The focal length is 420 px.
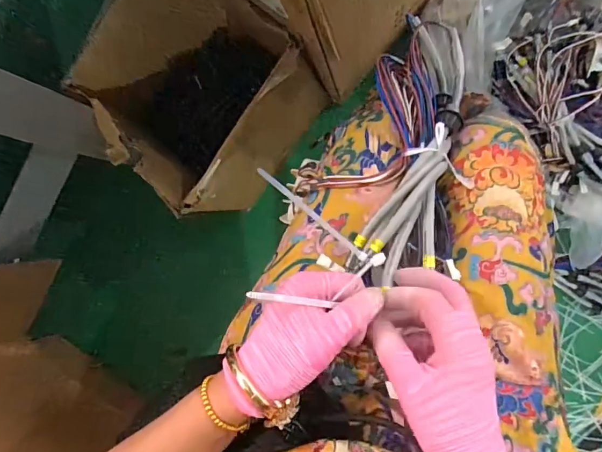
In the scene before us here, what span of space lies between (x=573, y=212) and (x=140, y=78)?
3.015ft

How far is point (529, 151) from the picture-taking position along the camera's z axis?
434mm

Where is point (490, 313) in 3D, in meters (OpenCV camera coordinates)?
(0.183, 0.084, 0.399)

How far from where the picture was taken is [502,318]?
396 millimetres

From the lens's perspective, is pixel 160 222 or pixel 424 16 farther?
pixel 160 222

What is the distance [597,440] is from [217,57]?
3.878 feet

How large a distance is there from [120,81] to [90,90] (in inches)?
2.59

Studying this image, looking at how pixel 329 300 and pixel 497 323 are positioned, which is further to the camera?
pixel 497 323

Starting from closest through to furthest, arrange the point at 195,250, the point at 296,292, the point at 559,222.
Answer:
the point at 296,292 → the point at 559,222 → the point at 195,250

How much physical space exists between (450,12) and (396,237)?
0.636 m

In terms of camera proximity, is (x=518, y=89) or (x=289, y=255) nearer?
(x=289, y=255)

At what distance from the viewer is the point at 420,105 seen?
1.484 ft

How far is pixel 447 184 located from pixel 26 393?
2.652 feet

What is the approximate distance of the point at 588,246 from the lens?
78.4cm

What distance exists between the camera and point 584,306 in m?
0.873

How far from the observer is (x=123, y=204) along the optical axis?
1018mm

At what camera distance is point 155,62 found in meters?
0.889

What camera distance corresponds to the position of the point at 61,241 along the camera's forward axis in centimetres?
97.1

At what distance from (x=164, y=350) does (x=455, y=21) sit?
103.0cm

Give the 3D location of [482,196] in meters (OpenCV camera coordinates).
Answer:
(0.189, -0.031, 0.425)

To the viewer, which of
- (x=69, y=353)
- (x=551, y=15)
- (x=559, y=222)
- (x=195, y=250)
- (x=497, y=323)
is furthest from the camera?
(x=195, y=250)

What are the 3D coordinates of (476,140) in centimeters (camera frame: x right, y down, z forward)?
(19.2, -9.4, 44.7)

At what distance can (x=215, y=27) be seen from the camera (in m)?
0.929
